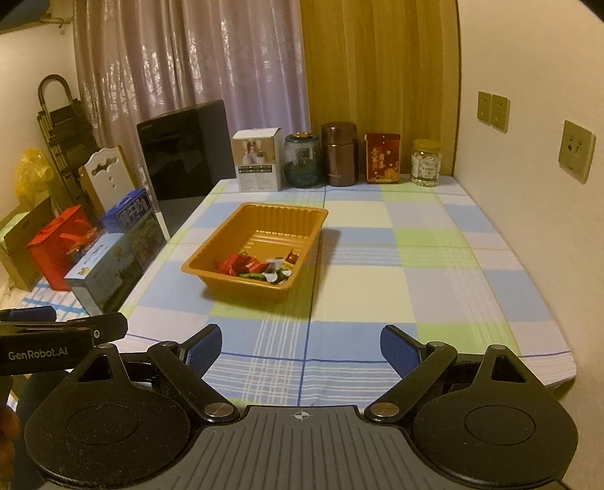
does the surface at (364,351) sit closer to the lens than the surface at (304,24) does yep
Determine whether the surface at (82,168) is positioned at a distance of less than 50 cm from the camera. nope
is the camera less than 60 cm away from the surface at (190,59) nope
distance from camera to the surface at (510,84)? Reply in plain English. It's roughly 42 cm from the lens.
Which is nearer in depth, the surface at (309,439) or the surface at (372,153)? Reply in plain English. The surface at (309,439), I think.
